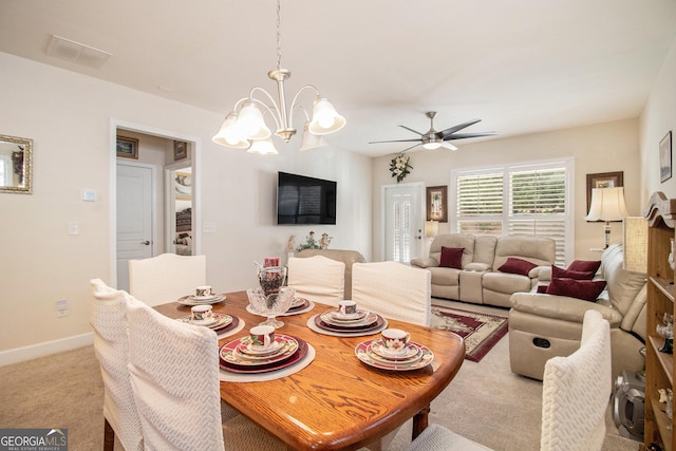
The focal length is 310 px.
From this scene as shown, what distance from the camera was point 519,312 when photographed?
238cm

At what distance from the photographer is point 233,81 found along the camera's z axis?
3.15 m

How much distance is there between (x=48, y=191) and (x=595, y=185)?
664cm

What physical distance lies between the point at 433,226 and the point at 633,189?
2.87m

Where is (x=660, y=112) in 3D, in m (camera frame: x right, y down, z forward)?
(3.02, -1.06, 2.92)

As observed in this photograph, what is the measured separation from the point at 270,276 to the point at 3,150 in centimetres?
291

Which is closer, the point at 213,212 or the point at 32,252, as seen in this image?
the point at 32,252

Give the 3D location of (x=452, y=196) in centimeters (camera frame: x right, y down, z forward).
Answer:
(217, -54, 591)

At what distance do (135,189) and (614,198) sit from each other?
6.31 metres

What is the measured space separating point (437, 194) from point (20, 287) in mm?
5891

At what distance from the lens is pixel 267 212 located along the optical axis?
4570 mm

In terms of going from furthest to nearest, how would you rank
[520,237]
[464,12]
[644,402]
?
1. [520,237]
2. [464,12]
3. [644,402]

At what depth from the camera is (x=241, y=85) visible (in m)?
3.22

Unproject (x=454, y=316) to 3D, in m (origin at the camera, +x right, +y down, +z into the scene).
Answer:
(1.44, 1.12, 3.84)

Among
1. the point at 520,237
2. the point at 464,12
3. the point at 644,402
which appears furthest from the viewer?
the point at 520,237

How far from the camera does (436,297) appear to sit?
485cm

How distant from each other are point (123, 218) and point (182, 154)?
121 centimetres

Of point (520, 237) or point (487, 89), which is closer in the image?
point (487, 89)

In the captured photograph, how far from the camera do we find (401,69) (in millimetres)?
2938

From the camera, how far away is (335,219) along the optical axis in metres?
5.71

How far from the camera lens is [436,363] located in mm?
1029

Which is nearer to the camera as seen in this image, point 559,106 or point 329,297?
point 329,297

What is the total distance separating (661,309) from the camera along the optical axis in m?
1.53
